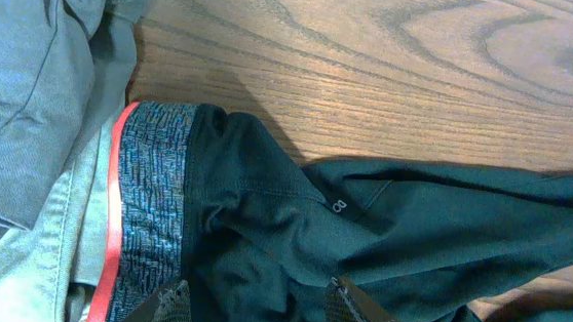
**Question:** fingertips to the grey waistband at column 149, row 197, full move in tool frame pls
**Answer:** left by 61mm, down by 22mm and forward by 93mm

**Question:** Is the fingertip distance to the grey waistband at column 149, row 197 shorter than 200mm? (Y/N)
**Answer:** Y

